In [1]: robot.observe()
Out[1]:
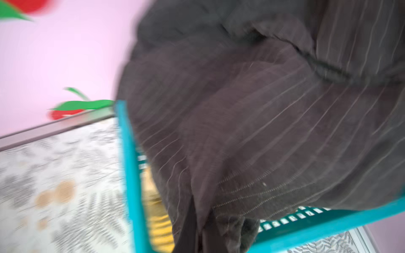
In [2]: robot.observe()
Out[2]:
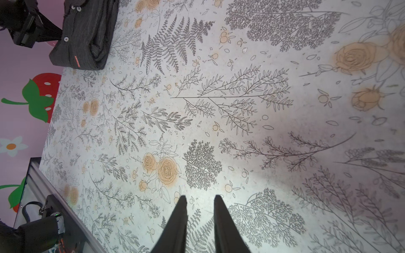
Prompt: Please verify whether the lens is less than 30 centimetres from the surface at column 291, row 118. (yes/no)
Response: Yes

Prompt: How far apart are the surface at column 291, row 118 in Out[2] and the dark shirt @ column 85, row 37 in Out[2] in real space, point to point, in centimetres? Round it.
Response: 44 centimetres

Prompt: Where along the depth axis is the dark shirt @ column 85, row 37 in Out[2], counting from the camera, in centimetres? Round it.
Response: 32 centimetres

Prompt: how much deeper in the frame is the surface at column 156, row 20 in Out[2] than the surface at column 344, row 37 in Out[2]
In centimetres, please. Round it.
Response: 14 centimetres

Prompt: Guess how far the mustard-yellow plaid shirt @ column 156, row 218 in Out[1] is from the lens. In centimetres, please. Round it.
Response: 16 centimetres

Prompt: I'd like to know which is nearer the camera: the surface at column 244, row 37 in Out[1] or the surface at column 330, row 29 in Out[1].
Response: The surface at column 330, row 29 in Out[1]

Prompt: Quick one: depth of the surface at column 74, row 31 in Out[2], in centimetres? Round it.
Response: 35 centimetres

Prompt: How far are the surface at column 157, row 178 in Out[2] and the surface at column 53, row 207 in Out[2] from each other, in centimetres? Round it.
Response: 35 centimetres

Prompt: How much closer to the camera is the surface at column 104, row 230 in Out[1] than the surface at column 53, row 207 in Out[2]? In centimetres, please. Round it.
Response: 11 centimetres

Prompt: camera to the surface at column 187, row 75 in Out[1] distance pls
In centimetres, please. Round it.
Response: 17 centimetres

